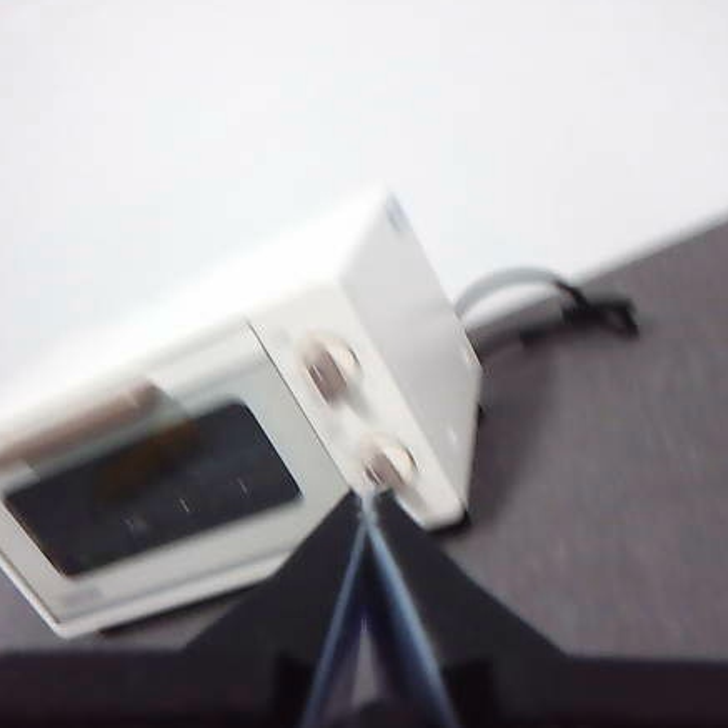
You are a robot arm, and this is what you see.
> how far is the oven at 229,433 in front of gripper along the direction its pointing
339 millimetres in the pointing direction.
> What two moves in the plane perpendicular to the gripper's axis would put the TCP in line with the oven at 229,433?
Shift 95 millimetres left and 151 millimetres down.
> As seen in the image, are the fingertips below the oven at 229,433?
Yes.
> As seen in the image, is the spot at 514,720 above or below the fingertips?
The spot at 514,720 appears below the fingertips in the image.
